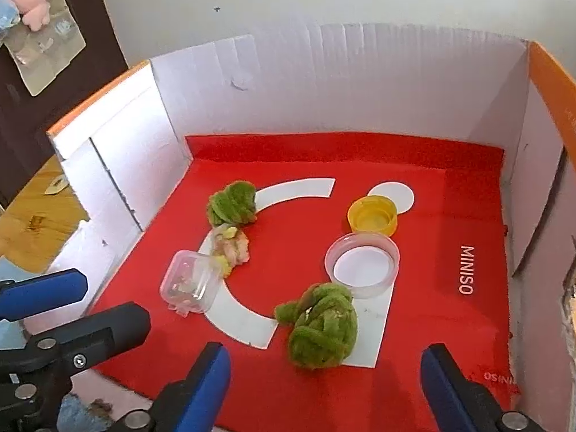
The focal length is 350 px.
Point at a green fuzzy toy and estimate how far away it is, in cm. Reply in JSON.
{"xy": [324, 317], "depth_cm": 15.0}
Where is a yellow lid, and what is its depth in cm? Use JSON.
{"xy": [372, 211], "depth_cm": 21.6}
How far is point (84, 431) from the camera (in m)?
0.153
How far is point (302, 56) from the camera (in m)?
0.207
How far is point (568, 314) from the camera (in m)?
0.111
